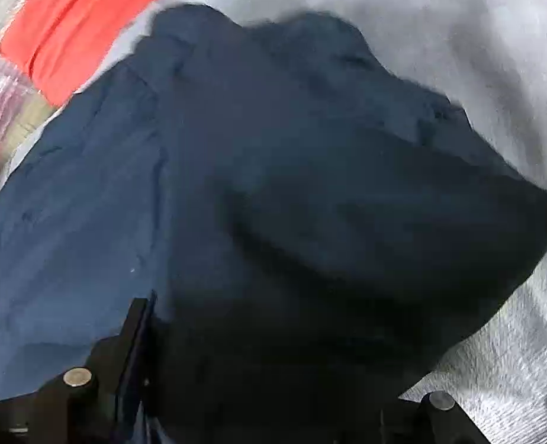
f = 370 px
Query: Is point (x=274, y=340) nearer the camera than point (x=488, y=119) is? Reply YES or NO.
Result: YES.
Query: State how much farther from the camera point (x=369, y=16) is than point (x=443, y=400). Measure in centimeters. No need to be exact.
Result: Roughly 10 cm.
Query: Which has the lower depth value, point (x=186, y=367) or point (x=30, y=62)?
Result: Point (x=186, y=367).
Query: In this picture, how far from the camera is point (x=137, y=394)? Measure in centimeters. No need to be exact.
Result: Roughly 8 cm.
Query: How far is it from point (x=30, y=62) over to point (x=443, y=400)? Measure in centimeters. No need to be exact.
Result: Roughly 95 cm.
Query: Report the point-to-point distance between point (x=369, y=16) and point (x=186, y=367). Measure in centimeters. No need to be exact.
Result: Roughly 19 cm.
